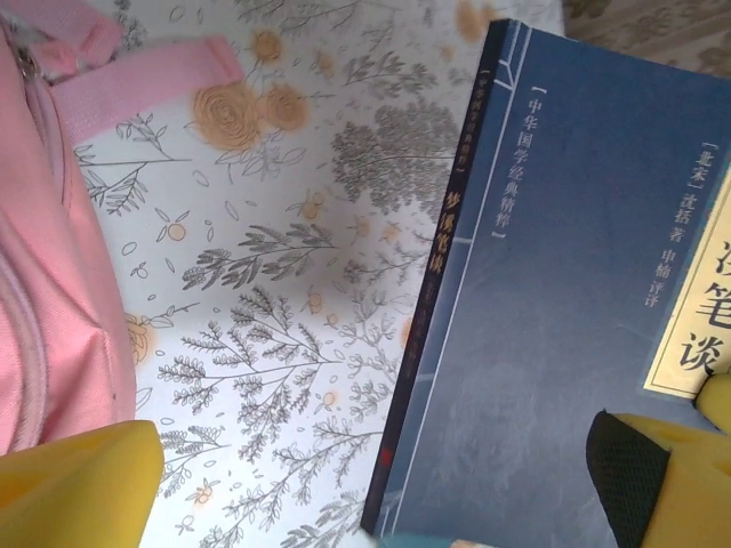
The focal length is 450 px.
[request] Which way is the backpack at (45, 284), left or right of the gripper jaws?
(A) left (B) right
[reply] (A) left
[request] What's the approach-axis offset to the backpack at (45, 284) from the fingertips?
(A) 129 millimeters (B) 34 millimeters (C) 66 millimeters
[reply] (C) 66 millimeters
[request] In the gripper's own coordinates, how far up or down is the backpack at (45, 284) from its approach axis?
[reply] up by 2 millimeters
